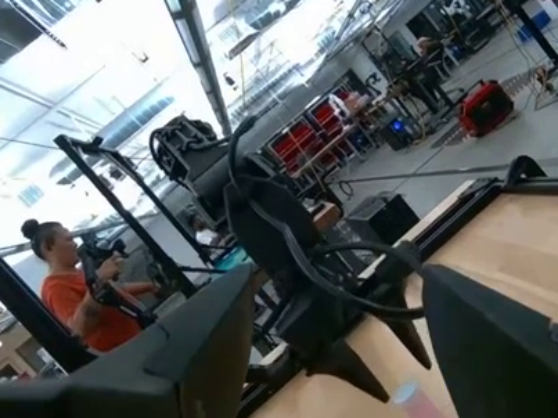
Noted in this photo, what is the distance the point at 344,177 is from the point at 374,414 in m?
4.996

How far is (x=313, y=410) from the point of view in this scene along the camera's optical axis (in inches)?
24.61

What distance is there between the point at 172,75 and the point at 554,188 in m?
5.090

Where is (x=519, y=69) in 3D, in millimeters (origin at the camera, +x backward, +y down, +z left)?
(-4511, -1461, -2530)

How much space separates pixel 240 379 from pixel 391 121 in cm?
551.9

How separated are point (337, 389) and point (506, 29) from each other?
220.11 inches

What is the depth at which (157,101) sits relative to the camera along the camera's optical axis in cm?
521.0

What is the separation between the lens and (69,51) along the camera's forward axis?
3.774 metres

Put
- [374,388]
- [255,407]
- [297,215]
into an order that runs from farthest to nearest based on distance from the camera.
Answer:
[255,407] → [374,388] → [297,215]

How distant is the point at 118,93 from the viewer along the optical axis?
4821 mm

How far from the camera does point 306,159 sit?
5372mm

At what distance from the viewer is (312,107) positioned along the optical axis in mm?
5365

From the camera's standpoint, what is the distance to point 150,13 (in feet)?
12.826

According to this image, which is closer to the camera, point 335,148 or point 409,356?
point 409,356

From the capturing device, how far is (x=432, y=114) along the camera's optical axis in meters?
5.245

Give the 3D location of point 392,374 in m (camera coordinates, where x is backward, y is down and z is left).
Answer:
(-0.554, 0.206, -0.142)

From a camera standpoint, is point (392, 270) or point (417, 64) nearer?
point (392, 270)

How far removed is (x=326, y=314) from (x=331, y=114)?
5190 millimetres

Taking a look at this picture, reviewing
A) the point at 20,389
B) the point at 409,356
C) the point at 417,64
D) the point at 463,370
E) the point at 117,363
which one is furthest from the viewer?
the point at 417,64

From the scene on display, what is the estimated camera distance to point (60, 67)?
3.872 meters

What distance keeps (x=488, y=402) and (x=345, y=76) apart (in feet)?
18.193

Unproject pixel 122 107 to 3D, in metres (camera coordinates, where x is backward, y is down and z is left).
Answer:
(-5.110, -1.146, 1.747)

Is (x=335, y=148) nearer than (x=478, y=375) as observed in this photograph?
No
